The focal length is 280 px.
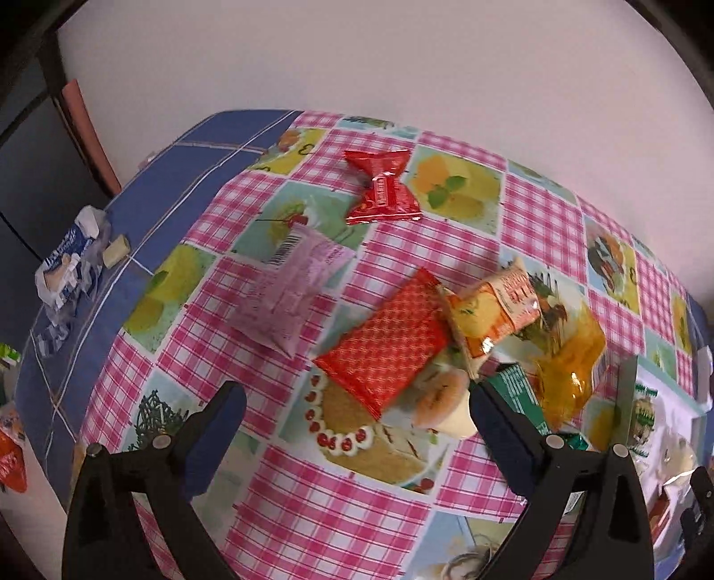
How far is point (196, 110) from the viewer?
43.4 cm

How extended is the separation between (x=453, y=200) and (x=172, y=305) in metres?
0.31

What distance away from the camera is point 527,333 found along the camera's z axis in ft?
0.68

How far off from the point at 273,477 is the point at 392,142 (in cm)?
38.7

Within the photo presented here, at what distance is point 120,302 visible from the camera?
0.717ft

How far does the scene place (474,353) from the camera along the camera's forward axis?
0.566ft

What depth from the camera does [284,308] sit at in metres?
0.18

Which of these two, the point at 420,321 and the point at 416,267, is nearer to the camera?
the point at 420,321

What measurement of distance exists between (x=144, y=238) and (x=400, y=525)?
0.40m

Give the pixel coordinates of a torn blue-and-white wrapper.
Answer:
(67,263)

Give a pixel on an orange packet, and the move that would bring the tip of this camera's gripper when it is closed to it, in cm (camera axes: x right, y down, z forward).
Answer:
(496,307), offset (10.1, -3.4, 4.8)

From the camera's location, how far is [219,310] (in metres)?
0.22

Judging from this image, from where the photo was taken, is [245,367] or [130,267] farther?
[130,267]

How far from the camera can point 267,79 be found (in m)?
0.34

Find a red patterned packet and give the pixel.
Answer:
(385,345)

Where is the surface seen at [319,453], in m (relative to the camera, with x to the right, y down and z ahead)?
(-0.025, 0.101, 0.168)

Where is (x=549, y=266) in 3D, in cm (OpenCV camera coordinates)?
(20.8, -4.3, 24.1)

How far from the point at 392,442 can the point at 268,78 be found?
55.4cm

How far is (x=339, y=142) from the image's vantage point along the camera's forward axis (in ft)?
1.07

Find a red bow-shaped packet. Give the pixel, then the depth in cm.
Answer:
(383, 188), 23.3 cm

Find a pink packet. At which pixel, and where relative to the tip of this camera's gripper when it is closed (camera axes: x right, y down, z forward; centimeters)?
(290,290), offset (-4.5, -4.6, 5.5)

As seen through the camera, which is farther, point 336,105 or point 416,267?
point 336,105

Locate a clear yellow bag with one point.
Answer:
[570, 357]
